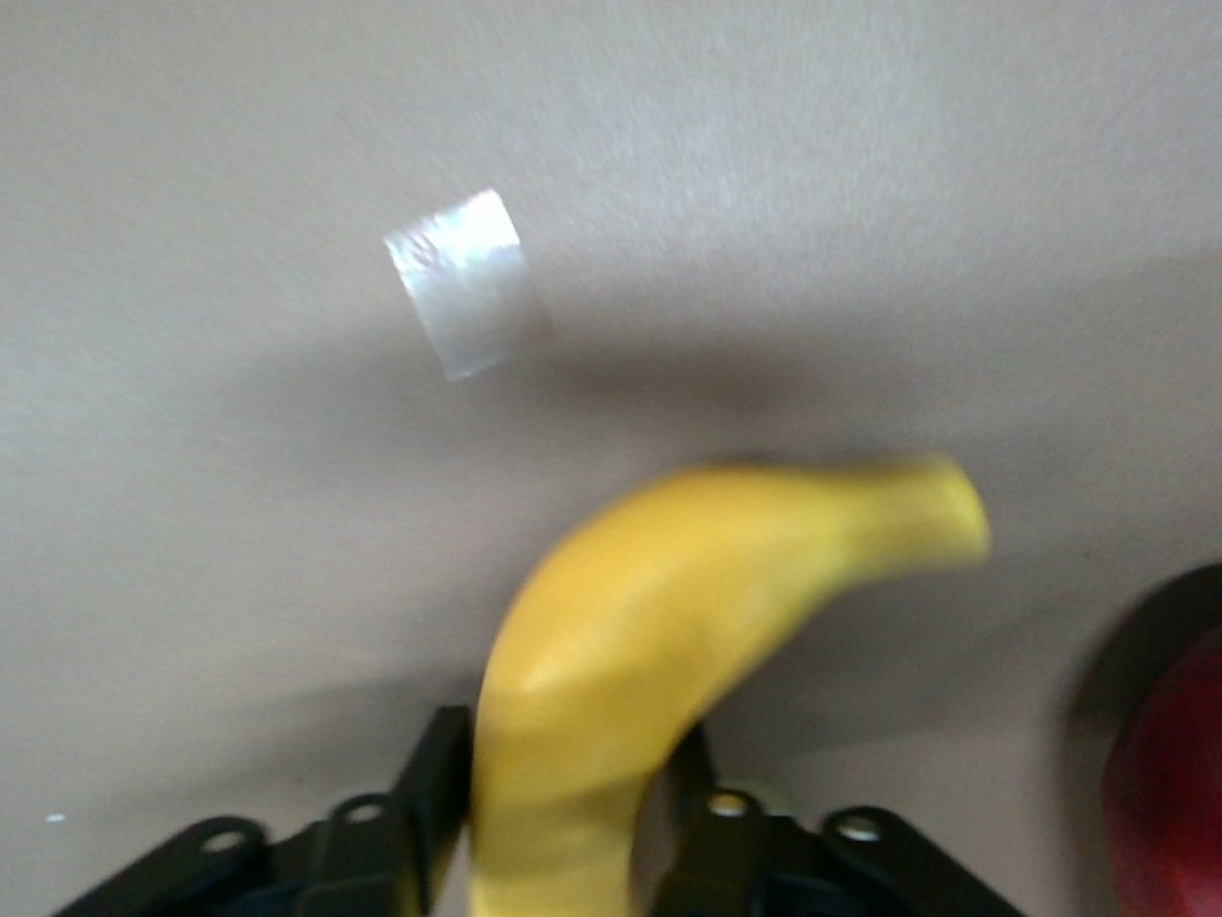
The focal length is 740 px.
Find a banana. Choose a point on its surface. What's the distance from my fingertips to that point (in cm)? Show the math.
Where the fingertips would meet: pixel (570, 746), depth ≈ 16.4 cm
Banana: pixel (663, 600), depth ≈ 12.3 cm
Forward = object depth − fingertip depth = 12.3 − 16.4 = -4.1 cm
Right of the fingertips ≈ 1.8 cm
Down from the fingertips ≈ -4.0 cm
Total distance = √(forward² + right² + down²) = √((-4.1)² + 1.8² + (-4.0)²) = 6.0 cm
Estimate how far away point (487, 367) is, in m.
0.144
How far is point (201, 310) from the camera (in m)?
0.144
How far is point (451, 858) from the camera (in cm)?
14.2
